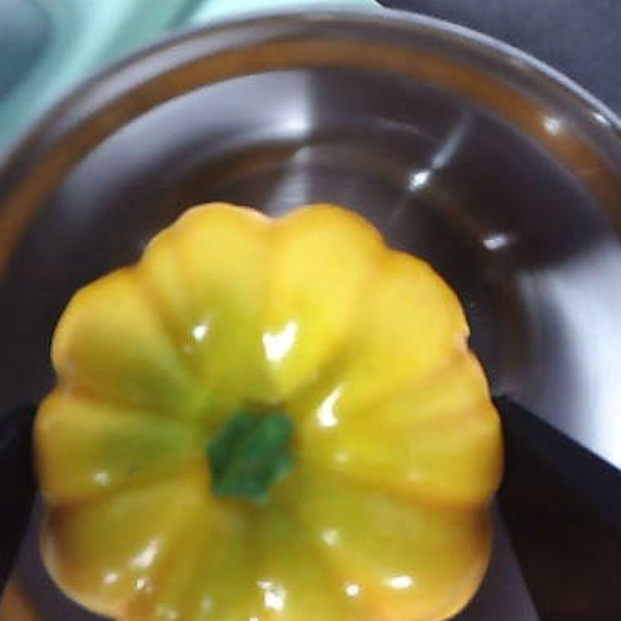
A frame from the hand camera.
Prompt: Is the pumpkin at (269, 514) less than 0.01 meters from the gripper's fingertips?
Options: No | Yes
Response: No

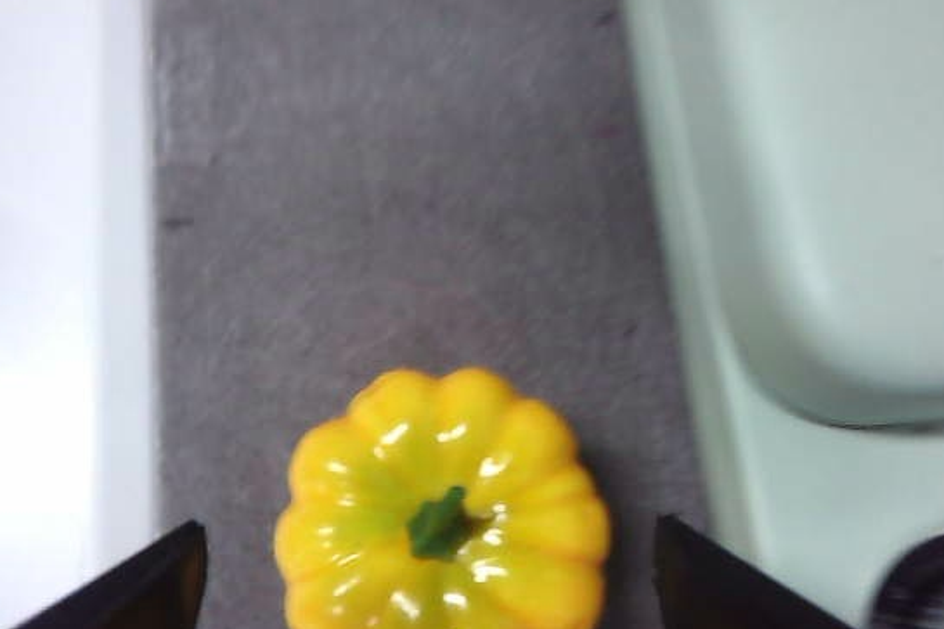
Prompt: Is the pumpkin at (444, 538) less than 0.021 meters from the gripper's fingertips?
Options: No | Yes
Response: No

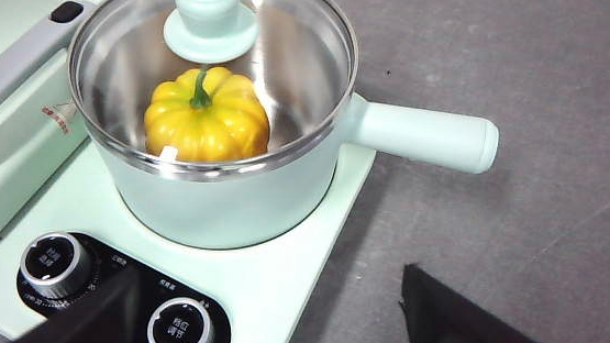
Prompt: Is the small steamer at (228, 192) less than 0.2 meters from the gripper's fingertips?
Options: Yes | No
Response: Yes

